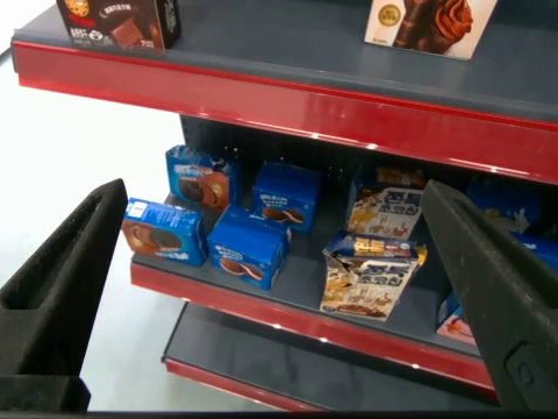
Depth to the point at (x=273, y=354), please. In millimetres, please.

Around 962 millimetres.

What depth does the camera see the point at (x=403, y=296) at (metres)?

Around 0.636 metres.

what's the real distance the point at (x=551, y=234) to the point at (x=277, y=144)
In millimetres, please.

Around 493 millimetres.

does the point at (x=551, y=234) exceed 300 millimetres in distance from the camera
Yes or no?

Yes.

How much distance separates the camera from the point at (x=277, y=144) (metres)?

Around 0.731 metres.

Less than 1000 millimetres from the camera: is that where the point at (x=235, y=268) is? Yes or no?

Yes.

